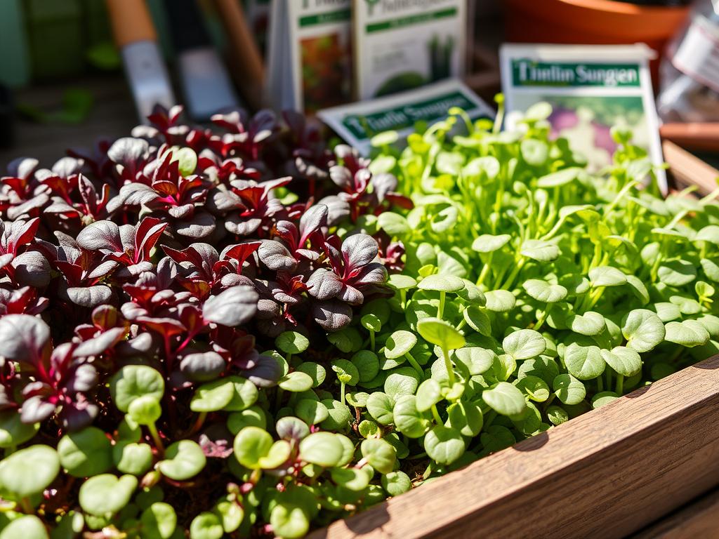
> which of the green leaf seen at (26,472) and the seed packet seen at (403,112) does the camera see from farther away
Probably the seed packet.
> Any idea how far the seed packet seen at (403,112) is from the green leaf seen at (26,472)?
Somewhere around 0.30 meters.
